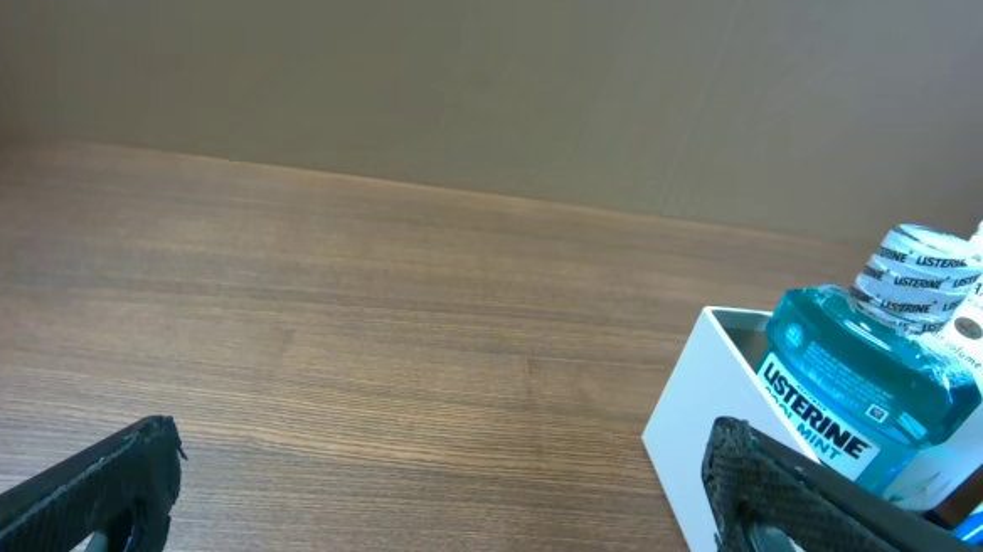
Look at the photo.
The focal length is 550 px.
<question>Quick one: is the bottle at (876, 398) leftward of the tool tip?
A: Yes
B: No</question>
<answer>B</answer>
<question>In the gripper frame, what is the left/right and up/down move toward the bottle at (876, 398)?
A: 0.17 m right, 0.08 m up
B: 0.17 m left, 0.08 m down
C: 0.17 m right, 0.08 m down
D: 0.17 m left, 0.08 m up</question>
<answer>C</answer>
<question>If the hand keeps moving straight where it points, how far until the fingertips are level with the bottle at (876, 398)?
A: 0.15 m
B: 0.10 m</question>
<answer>B</answer>
